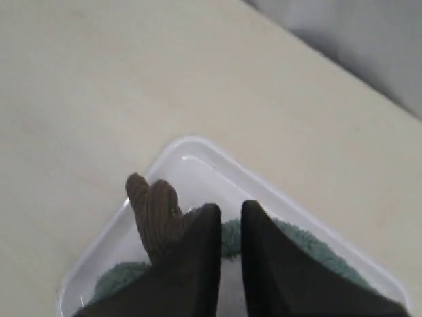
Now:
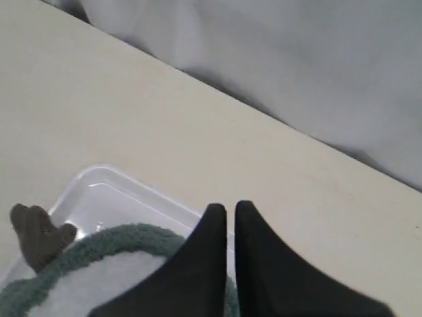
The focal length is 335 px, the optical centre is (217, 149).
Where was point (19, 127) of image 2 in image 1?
[109, 86]
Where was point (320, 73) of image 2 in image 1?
out of view
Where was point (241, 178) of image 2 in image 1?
[351, 170]
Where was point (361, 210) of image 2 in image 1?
out of view
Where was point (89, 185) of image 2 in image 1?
[181, 158]
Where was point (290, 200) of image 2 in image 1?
[409, 203]
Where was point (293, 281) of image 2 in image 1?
on the gripper
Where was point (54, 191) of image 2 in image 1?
[144, 160]
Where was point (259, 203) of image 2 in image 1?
[372, 202]
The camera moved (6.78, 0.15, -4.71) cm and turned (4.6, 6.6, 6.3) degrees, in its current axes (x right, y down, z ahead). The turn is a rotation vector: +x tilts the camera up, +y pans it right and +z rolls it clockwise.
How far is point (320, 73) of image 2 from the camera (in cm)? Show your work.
Match in image 1: out of view, so can't triangulate
Depth by eye ≈ 32.8 cm
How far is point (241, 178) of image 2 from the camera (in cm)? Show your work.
Match in image 1: (351, 170)
Lens distortion: small
Corrected for the turn = (351, 170) rotated by (-4.6, -6.6, -6.3) degrees = (312, 183)
Shift in x = 312 − 241 = 71 px
Pixels from centre = 312 − 217 = 95 px
Depth = (focal length × move right − pixels from centre × move ahead) ÷ shift = (335 × 6.78 − 95 × (-4.71)) ÷ 71 = (2271.3 − (-447.45)) ÷ 71 = 2718.75 ÷ 71 = 38.3 cm
